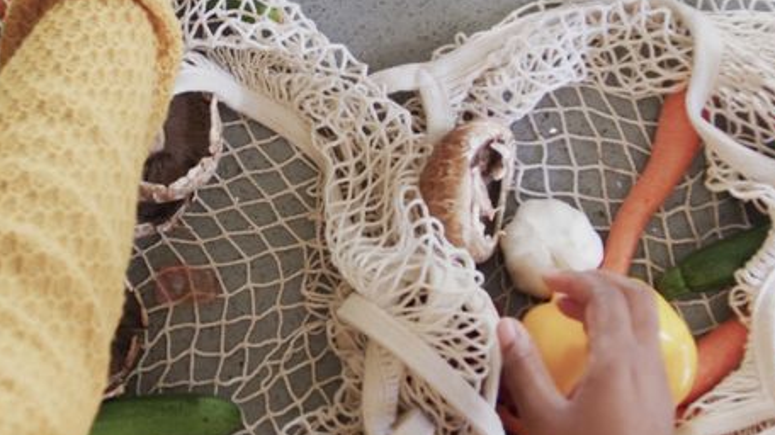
how far away is the white mesh bag at (186, 272) from the camera in this shot
(Unit: centimeters) Roughly is fine. -> 83 cm
What's the depth of point (248, 50) in this frame, in centimeters? Roughly is fine. -> 79 cm
From the camera, how far is the orange carrot at (651, 184), in centimeters? Roughly is fine. -> 81 cm
Which has more distance from the camera: point (179, 237) or point (631, 318)? -> point (179, 237)
Is it more than 50 cm from the camera to point (653, 21)? Reply YES or NO. -> YES
